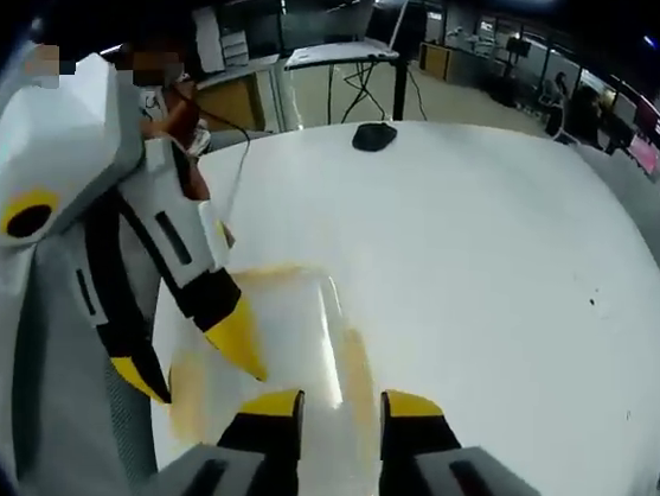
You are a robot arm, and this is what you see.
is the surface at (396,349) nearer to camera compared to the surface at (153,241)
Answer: No.
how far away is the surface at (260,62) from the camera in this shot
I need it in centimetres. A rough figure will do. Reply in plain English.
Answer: Around 135 cm.
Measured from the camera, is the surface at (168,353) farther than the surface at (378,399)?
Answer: Yes.
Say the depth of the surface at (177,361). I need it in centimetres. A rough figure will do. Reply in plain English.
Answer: 21 cm or so.
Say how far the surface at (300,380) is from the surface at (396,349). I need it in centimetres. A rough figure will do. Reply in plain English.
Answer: Roughly 9 cm in a straight line.
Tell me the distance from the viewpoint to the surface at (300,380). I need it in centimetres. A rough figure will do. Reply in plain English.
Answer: Roughly 20 cm.
